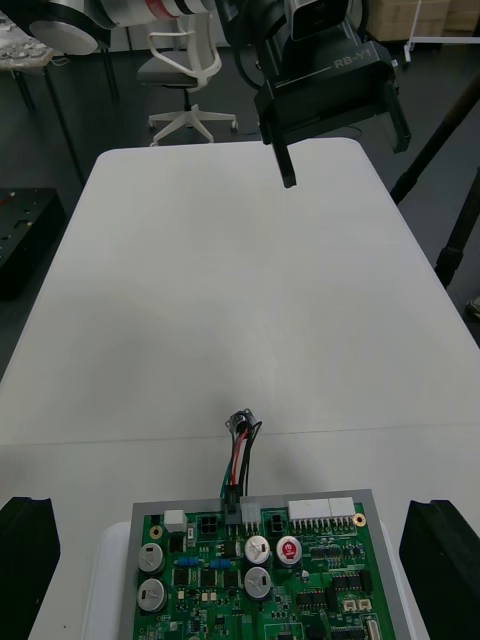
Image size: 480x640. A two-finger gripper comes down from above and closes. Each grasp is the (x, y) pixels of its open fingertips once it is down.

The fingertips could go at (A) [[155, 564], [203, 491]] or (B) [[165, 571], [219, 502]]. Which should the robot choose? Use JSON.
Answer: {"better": "A", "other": "slips"}

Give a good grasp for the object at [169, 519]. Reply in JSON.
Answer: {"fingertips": [[162, 494], [192, 555]]}

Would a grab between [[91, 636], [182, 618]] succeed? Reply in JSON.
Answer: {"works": false, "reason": "slips"}

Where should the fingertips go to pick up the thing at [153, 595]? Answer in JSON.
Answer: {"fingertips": [[108, 604], [200, 587]]}

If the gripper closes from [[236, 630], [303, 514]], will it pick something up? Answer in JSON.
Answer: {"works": true}

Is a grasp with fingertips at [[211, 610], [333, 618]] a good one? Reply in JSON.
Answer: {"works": false, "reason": "slips"}

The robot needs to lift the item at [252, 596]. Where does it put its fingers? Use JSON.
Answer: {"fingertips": [[234, 550], [310, 573]]}

